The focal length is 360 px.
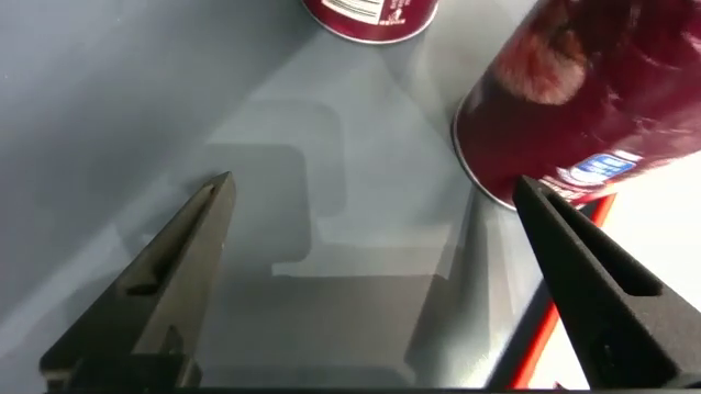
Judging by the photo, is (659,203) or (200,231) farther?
(659,203)

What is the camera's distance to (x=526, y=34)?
0.106 m

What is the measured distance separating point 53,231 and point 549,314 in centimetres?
18.0

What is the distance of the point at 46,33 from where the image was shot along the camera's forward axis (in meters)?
0.148

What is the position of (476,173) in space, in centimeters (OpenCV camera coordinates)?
(5.0, -0.9, 14.3)

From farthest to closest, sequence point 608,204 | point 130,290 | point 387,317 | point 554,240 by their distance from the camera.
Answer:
point 608,204, point 387,317, point 554,240, point 130,290

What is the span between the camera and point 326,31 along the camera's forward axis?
163 mm

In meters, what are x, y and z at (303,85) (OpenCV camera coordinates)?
(-0.020, -0.047, 0.152)

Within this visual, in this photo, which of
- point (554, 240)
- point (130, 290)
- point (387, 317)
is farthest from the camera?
point (387, 317)

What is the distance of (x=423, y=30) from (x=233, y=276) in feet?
0.448

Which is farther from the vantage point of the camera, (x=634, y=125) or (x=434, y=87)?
(x=434, y=87)

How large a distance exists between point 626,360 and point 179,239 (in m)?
0.106

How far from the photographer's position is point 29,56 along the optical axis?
14.4 centimetres

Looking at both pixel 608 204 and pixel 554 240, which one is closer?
pixel 554 240

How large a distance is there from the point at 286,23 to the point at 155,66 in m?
0.058

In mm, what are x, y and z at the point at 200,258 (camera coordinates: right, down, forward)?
(-39, 16, 94)

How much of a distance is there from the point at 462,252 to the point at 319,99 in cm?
8.4

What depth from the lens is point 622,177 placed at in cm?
10.9

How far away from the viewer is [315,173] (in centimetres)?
13.9

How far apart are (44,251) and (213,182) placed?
0.063 metres

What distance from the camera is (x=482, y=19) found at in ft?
0.572

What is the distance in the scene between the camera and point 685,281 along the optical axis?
15.1 centimetres

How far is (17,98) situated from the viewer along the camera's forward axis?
13.8 cm
